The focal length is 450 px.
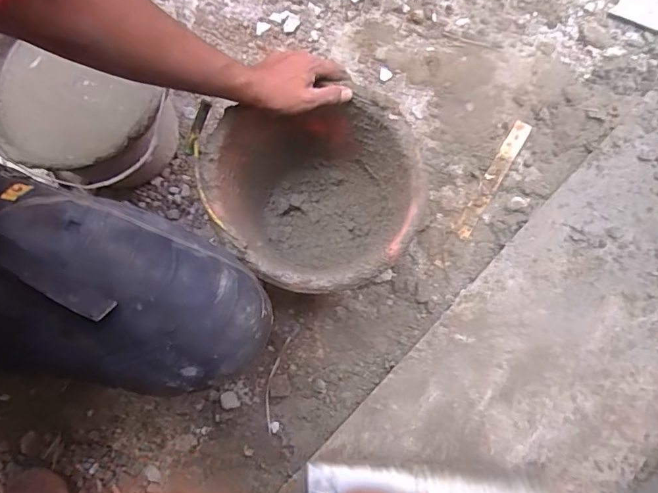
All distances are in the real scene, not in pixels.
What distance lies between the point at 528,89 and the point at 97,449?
3.077 ft

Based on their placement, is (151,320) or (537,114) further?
(537,114)

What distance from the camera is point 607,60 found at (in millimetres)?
821

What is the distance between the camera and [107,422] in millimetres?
684

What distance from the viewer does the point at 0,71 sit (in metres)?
0.650

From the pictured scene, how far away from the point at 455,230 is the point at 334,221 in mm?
206

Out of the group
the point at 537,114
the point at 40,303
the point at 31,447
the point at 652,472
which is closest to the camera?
the point at 40,303

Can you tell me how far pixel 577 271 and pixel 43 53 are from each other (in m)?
0.850

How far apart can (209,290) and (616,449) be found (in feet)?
1.820

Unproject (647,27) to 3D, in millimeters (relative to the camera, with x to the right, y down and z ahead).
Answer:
(588, -405, 831)

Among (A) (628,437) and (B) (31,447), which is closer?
(A) (628,437)

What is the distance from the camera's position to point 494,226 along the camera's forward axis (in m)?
0.731

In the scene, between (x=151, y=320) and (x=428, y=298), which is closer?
(x=151, y=320)

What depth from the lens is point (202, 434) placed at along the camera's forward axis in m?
0.667

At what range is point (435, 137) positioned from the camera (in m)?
0.780

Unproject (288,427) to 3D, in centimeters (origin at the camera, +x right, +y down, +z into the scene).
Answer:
(-5.8, 26.2, 64.1)

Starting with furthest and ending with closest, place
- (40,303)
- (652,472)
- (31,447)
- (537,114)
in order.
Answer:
(537,114) > (31,447) > (652,472) > (40,303)

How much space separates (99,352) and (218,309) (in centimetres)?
11.8

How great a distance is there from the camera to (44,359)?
434 millimetres

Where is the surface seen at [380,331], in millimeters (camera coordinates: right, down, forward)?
(79, 131, 683)

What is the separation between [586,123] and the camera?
769 mm

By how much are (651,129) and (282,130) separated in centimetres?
61.3

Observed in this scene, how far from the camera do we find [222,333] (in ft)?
1.410
